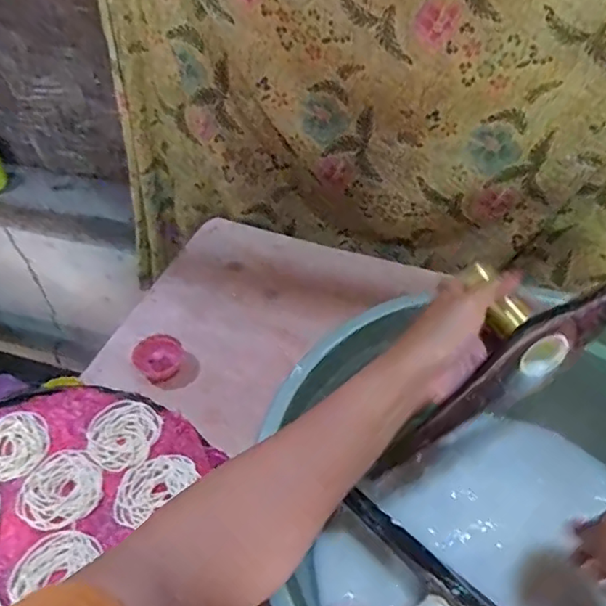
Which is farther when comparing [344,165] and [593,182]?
[344,165]

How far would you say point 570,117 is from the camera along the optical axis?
0.70 metres

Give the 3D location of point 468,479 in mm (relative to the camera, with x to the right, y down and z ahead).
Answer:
(175, 187, 597)

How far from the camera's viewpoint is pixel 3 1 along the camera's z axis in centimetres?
103.0

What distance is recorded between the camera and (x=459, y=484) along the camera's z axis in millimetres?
594

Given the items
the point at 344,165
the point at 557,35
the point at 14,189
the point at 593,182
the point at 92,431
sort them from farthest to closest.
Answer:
the point at 14,189
the point at 344,165
the point at 593,182
the point at 557,35
the point at 92,431

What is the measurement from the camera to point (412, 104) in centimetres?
76.2

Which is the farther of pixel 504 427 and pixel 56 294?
pixel 56 294

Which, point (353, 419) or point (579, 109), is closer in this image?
point (353, 419)

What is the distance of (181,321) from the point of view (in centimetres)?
76.3

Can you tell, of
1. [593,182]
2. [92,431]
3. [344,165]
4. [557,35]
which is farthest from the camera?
[344,165]

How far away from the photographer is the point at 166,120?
0.91 m

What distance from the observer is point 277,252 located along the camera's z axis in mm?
872

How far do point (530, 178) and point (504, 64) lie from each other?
6.23 inches

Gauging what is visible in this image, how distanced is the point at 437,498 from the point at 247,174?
0.56m

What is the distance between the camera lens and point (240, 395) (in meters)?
0.70

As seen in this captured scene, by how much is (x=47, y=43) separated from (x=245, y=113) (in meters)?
0.47

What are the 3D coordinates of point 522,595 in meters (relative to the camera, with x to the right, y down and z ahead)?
(0.202, 0.271, 0.515)

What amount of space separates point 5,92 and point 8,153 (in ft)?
0.44

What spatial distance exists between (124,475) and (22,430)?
4.76 inches

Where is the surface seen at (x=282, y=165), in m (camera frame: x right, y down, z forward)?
(-0.031, -0.205, 0.892)

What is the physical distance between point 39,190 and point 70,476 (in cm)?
85.5

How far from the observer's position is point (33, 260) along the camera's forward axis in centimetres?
129.1
